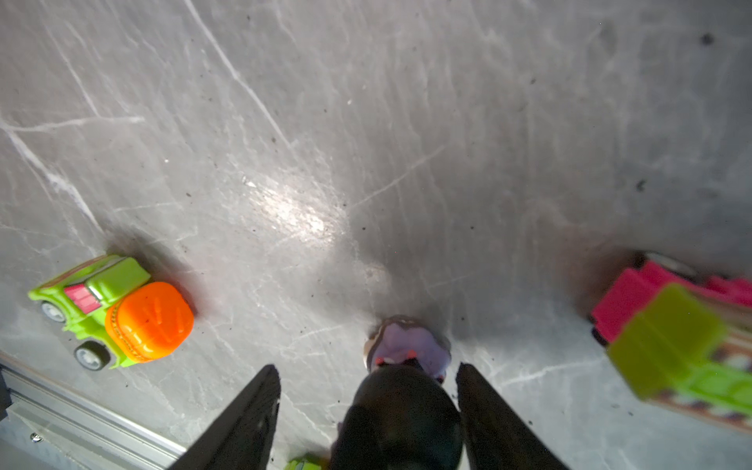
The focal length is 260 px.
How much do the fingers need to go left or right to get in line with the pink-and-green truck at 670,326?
0.071 meters right

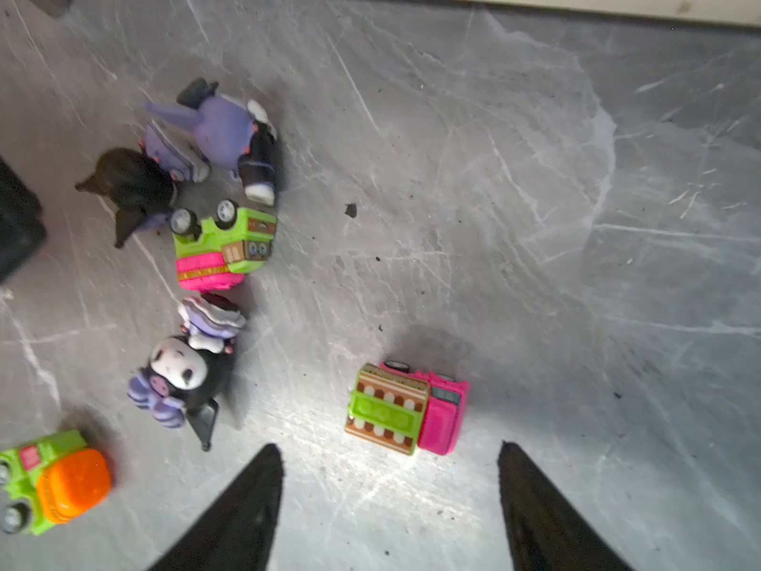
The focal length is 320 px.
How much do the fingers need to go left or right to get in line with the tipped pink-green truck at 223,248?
0.079 meters left

